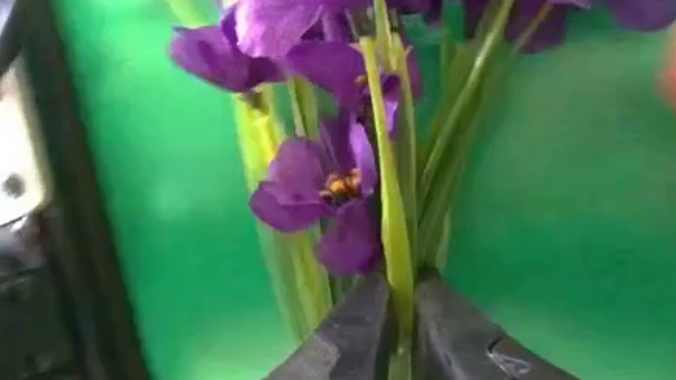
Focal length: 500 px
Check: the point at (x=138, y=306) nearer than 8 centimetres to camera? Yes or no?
No
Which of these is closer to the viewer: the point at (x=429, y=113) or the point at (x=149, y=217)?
The point at (x=429, y=113)
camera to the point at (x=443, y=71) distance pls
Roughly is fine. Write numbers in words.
Eleven centimetres
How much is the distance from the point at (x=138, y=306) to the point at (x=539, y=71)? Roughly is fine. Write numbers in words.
Fourteen centimetres
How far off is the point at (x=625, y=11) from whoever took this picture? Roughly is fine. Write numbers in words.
Ten centimetres
